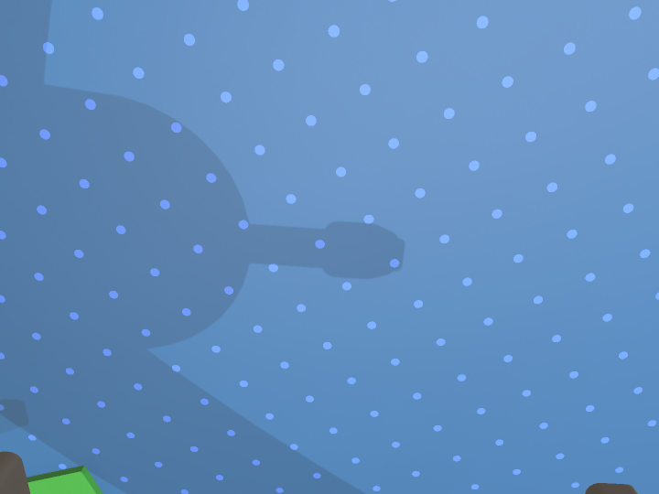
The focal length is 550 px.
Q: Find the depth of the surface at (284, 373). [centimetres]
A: 17.5 cm.
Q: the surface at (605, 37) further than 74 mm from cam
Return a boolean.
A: True
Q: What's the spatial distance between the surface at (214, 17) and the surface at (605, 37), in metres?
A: 0.092 m.
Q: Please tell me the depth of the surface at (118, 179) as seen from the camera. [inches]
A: 5.8 in.
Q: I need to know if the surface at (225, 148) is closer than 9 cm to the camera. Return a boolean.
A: False
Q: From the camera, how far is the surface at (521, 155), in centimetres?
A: 14.2 cm.
